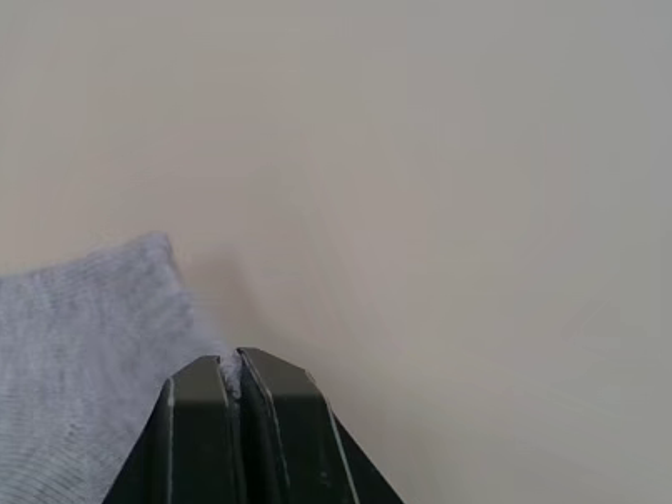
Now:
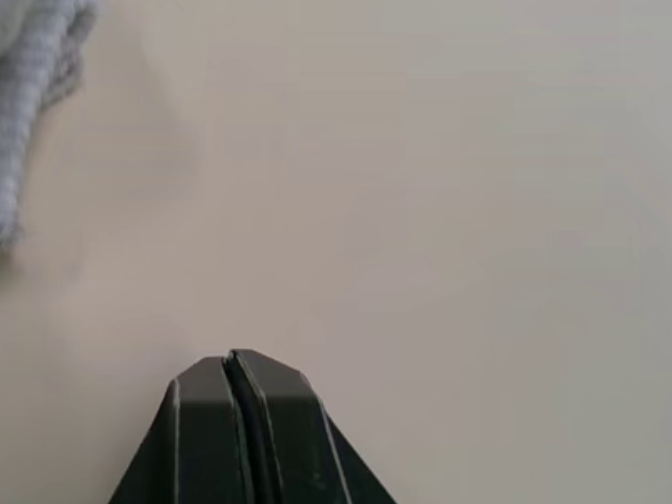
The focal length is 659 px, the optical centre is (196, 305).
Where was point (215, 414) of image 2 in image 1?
on the gripper
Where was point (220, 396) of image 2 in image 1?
on the gripper
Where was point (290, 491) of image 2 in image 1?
on the gripper
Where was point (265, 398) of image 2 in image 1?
on the gripper
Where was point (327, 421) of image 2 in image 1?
on the gripper
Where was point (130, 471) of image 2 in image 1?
on the gripper
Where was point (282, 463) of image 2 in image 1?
on the gripper
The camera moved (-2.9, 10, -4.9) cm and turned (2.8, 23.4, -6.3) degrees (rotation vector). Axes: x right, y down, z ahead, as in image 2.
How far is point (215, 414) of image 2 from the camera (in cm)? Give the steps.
Match in image 1: it moves with the camera, so can't triangulate
Estimated depth ≈ 7.2 cm
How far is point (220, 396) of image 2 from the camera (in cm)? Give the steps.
Match in image 1: it moves with the camera, so can't triangulate
Estimated depth ≈ 7.5 cm
